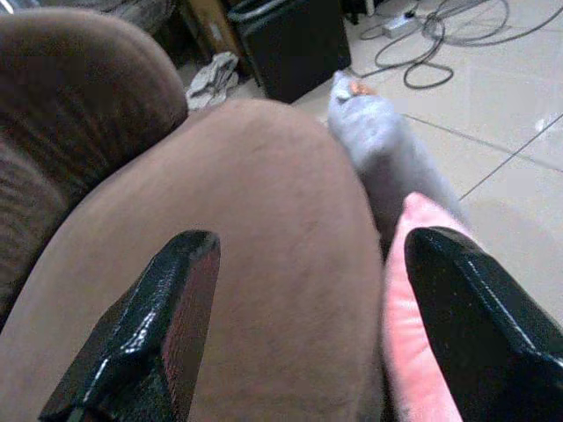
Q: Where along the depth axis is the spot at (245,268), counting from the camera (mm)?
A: 366 millimeters
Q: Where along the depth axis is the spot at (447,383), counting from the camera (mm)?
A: 83 millimeters
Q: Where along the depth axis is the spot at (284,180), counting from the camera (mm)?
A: 450 millimeters
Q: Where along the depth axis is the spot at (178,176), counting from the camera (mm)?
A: 539 millimeters
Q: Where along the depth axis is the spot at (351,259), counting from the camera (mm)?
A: 370 millimeters
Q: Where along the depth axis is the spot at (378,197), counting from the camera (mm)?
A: 542 millimeters
